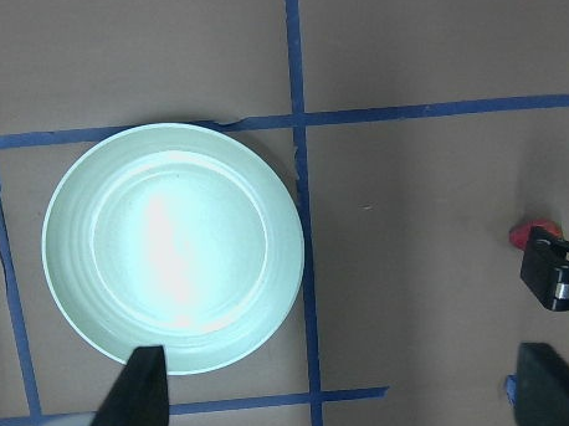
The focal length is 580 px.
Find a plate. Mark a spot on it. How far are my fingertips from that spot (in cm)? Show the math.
Where the fingertips would meet: pixel (340, 360), depth ≈ 15.9 cm
Plate: pixel (173, 246), depth ≈ 45.8 cm
Forward = object depth - fingertip depth = 45.8 - 15.9 = 29.9 cm
Right of the fingertips ≈ -11.0 cm
Down from the fingertips ≈ -1.7 cm
Total distance = √(forward² + right² + down²) = √(29.9² + (-11.0)² + (-1.7)²) = 31.9 cm
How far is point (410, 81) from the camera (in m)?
0.443
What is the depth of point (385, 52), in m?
0.437
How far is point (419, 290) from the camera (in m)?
0.483
